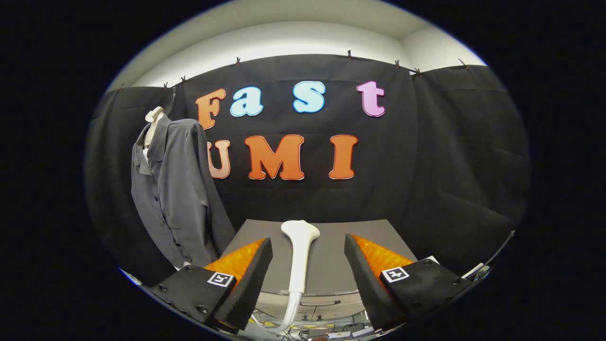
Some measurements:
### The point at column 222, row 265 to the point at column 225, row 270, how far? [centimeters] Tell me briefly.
Roughly 0.6 cm in a straight line.

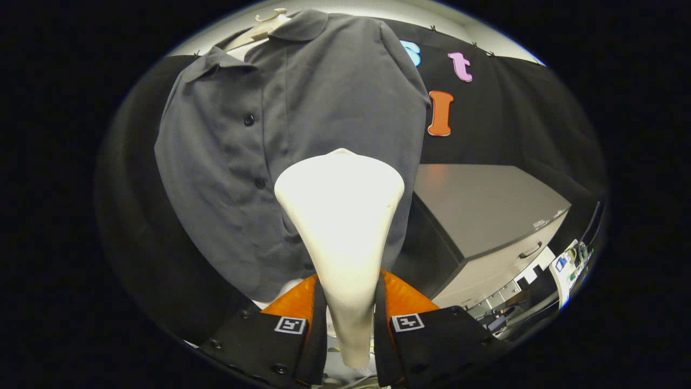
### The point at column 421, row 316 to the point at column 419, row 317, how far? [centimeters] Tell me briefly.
Roughly 0.2 cm in a straight line.

